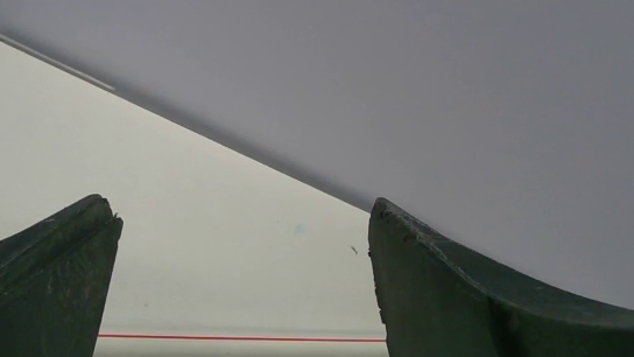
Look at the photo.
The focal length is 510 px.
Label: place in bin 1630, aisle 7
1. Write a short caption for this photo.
A close-up past two dark gripper tips towards plain, light-coloured surfaces.
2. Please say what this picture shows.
Two dark, worn gripper fingers reach in from the lower corners in front of a pale off-white surface that meets a plain grey area along a diagonal edge.
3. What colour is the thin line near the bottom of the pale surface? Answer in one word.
Red
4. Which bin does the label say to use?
The label says to use bin 1630.
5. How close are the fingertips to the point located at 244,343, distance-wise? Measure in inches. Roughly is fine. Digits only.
16
